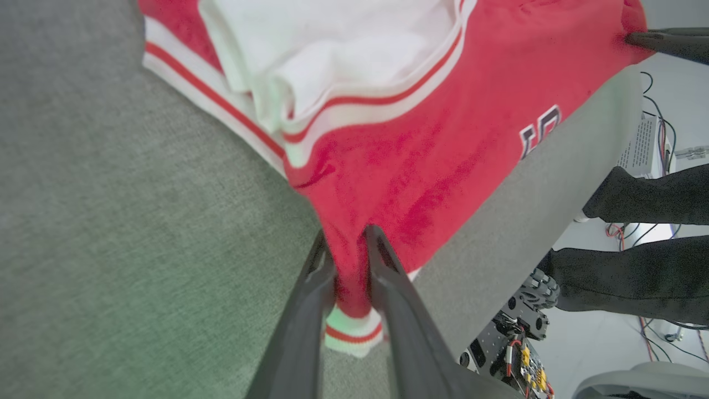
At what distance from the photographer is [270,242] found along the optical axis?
0.133m

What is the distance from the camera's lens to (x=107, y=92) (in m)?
0.113

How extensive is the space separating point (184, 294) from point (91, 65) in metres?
0.104

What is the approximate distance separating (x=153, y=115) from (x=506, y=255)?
25.6 cm

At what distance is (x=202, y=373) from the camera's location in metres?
0.116

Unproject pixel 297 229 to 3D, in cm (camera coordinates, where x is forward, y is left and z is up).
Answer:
(14.0, 2.9, -2.0)

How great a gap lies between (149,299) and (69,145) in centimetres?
7.0

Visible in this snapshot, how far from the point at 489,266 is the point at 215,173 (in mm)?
205

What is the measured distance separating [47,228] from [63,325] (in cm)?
3.8

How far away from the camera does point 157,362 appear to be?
109 millimetres

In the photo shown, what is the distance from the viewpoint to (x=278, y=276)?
13.4 centimetres

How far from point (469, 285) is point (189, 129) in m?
0.205

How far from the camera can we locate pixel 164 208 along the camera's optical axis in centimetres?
11.7

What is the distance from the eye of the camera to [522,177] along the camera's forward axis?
0.767 feet

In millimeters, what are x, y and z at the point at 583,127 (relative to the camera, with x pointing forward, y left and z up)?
(270, -230, 62)

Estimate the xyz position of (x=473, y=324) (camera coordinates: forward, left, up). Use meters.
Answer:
(0.206, -0.090, -0.102)

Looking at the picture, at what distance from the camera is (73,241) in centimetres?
10.2

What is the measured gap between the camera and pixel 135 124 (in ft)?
0.380
